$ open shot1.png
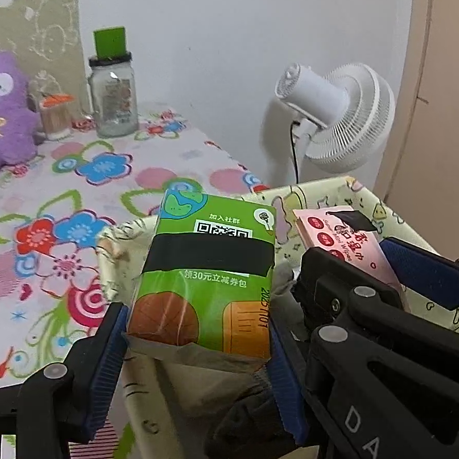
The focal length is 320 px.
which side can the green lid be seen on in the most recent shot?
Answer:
Left.
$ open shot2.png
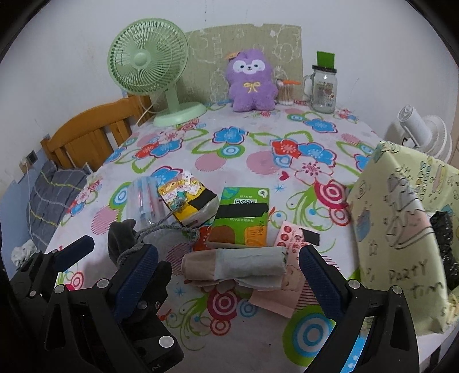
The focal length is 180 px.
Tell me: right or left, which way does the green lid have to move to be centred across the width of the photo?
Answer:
Left.
